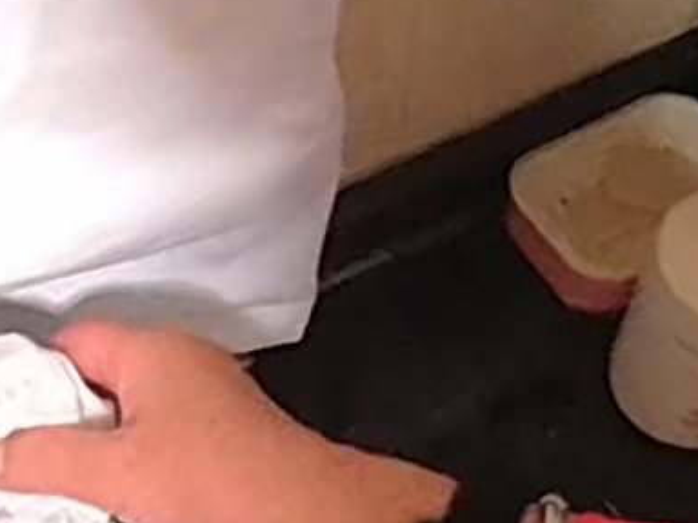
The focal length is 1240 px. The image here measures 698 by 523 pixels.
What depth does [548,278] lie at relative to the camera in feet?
2.147

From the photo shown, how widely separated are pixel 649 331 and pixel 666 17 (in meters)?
0.189

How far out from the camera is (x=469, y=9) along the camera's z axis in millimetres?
590

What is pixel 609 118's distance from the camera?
0.676 metres

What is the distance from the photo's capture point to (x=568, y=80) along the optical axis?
0.659 meters

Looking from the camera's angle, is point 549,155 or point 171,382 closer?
point 171,382

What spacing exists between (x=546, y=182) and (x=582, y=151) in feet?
0.096

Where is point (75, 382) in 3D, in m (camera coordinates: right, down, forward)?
(-0.091, 0.040, 0.410)

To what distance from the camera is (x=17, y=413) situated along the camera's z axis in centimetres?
39.5

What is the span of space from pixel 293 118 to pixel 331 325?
0.185 metres

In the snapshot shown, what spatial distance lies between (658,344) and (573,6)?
6.98 inches

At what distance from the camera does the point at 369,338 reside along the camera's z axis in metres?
0.619

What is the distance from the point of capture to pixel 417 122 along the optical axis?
0.620 metres

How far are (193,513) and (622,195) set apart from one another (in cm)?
37.2

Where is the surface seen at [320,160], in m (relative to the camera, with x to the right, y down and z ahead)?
(-0.011, -0.040, 0.493)

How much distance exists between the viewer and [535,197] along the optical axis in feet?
2.133

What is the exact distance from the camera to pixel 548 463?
2.030ft

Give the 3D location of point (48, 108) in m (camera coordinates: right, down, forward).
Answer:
(-0.095, -0.049, 0.391)

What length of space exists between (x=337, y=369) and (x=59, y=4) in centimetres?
29.1
